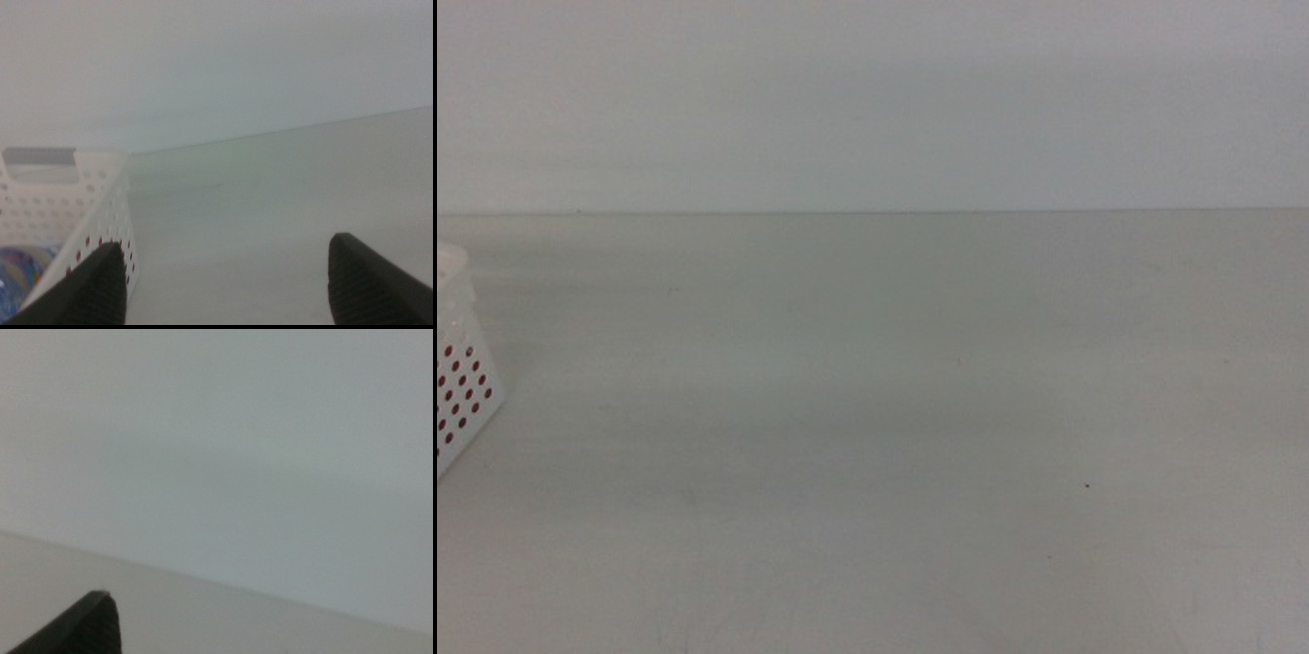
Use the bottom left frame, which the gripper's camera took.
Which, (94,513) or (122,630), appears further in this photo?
(94,513)

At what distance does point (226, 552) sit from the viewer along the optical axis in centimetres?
67.3

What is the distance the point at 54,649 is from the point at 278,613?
568mm

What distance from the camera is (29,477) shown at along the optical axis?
71.2 cm

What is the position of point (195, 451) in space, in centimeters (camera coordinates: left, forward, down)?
(2.4, 63.8, -4.6)

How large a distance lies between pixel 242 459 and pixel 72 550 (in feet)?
0.798

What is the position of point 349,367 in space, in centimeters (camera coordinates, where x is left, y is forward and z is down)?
(-13.3, 55.1, -12.4)

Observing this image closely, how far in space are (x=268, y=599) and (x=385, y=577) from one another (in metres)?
0.137

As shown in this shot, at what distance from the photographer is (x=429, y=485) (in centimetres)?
57.5

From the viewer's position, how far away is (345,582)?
25.33 inches

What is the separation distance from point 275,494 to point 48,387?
28.6cm

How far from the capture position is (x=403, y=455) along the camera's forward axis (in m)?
0.570

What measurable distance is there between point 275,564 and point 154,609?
0.149 metres

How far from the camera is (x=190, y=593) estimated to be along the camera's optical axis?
653 millimetres

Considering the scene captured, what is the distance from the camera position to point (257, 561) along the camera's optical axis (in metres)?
0.667

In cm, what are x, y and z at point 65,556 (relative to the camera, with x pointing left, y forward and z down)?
(17.9, 68.8, 7.7)

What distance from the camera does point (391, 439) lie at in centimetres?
56.8

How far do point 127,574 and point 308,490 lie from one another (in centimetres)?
23.4

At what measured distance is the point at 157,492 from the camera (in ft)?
2.195
